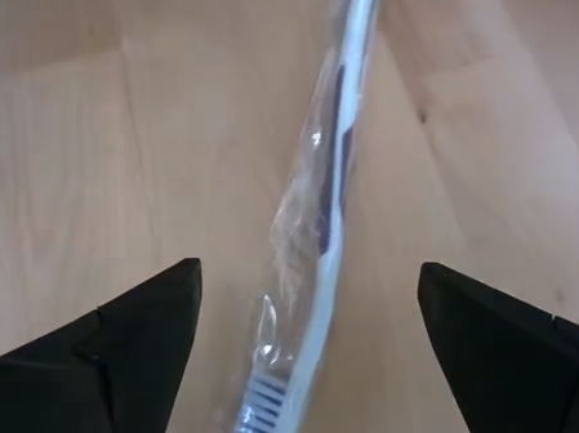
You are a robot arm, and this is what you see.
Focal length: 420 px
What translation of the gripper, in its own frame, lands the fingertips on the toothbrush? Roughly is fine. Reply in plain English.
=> The gripper-frame move from the fingertips to the toothbrush is 9mm to the left, 39mm down and 5mm back.
